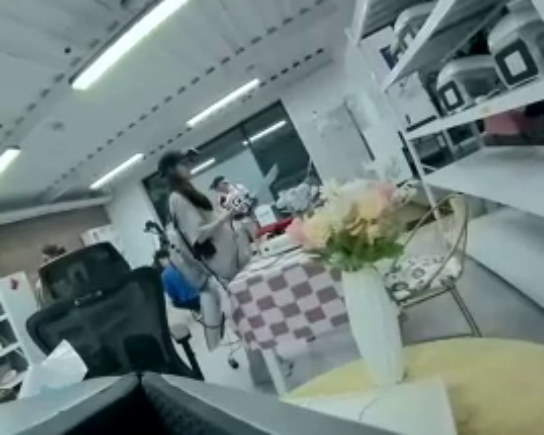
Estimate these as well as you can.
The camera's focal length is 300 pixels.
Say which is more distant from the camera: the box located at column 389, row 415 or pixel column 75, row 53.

pixel column 75, row 53

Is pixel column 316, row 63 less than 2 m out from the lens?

No.

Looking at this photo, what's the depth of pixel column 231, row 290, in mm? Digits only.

1436

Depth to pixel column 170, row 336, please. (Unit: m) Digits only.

1.093

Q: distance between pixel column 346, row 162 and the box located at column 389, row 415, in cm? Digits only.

522.8

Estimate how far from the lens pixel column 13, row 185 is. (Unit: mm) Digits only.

3412

